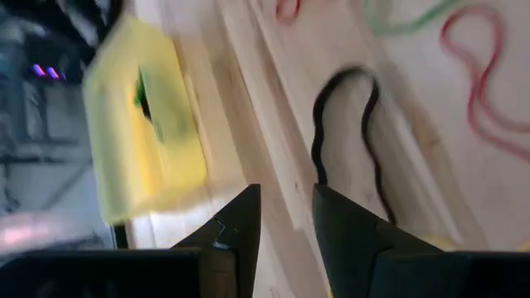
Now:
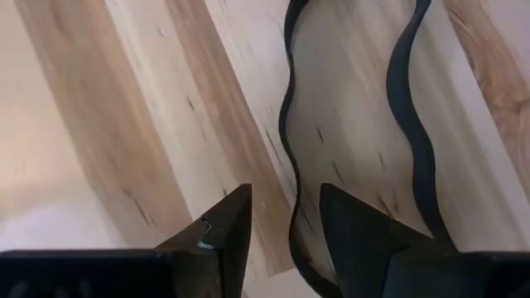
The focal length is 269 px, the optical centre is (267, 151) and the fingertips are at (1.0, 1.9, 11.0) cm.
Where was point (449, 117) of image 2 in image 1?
[397, 149]
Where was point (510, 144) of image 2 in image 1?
[428, 163]
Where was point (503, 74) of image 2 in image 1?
[423, 126]
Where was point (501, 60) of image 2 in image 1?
[422, 118]
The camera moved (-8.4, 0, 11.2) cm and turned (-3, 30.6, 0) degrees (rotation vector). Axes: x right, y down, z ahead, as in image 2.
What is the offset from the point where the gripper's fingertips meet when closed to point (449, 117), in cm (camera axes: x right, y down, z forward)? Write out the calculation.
In image 1: (397, 149)
Lens distortion: small
With the camera's turn undone = (397, 149) rotated by (3, -30.6, 0) degrees = (244, 135)
Parallax in x = 244 - 449 = -205 px
Pixels from centre = 244 - 267 = -23 px
Depth = (focal length * move right - pixels from centre * move ahead) / parallax = (269 * (-8.4) - (-23) * 11.2) / (-205) = (-2259.6 - (-257.6)) / (-205) = -2002 / (-205) = 9.8 cm
Right of the camera = (x - centre x) * depth / focal length = (449 - 267) * 9.8 / 269 = 6.6 cm
Down from the camera = (y - centre y) * depth / focal length = (117 - 151) * 9.8 / 269 = -1.2 cm
From the fingertips = (right, down, depth) - fingertips = (6.6, -1.2, 9.8) - (1.0, 1.9, 11.0) = (5.6, -3.1, -1.2) cm
Between the fingers? no
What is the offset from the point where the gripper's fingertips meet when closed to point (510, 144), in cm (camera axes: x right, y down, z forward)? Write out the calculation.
In image 1: (428, 163)
Lens distortion: small
With the camera's turn undone = (428, 163) rotated by (3, -30.6, 0) degrees = (268, 148)
Parallax in x = 268 - 510 = -242 px
Pixels from centre = 268 - 267 = 1 px
Depth = (focal length * move right - pixels from centre * move ahead) / parallax = (269 * (-8.4) - 1 * 11.2) / (-242) = (-2259.6 - 11.2) / (-242) = -2270.8 / (-242) = 9.4 cm
Right of the camera = (x - centre x) * depth / focal length = (510 - 267) * 9.4 / 269 = 8.5 cm
Down from the camera = (y - centre y) * depth / focal length = (144 - 151) * 9.4 / 269 = -0.2 cm
From the fingertips = (right, down, depth) - fingertips = (8.5, -0.2, 9.4) - (1.0, 1.9, 11.0) = (7.5, -2.1, -1.6) cm
Between the fingers? no
